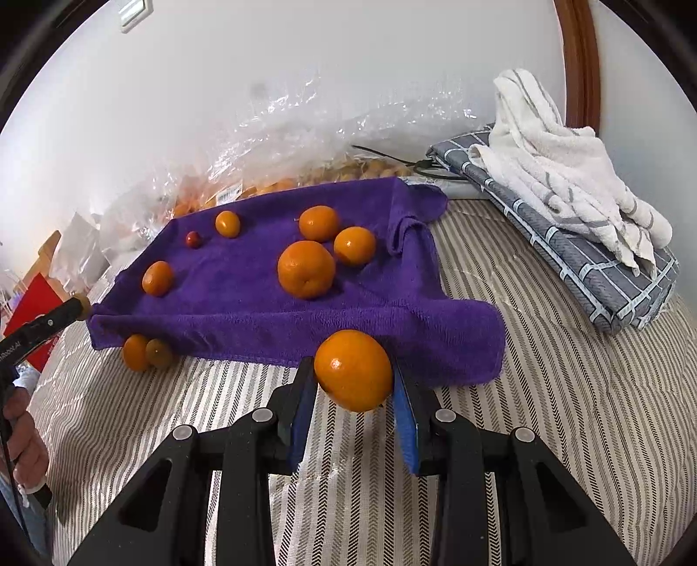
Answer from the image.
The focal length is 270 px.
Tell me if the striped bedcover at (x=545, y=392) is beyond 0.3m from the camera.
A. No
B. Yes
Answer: A
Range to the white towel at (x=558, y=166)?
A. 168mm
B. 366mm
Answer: A
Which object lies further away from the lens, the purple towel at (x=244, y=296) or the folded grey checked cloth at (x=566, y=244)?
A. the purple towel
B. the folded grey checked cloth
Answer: A
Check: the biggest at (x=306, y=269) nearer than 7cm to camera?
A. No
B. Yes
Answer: A
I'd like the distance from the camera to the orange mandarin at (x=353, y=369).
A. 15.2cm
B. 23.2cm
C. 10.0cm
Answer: C
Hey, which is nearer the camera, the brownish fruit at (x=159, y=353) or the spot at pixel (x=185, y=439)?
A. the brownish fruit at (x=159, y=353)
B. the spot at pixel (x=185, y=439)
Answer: B
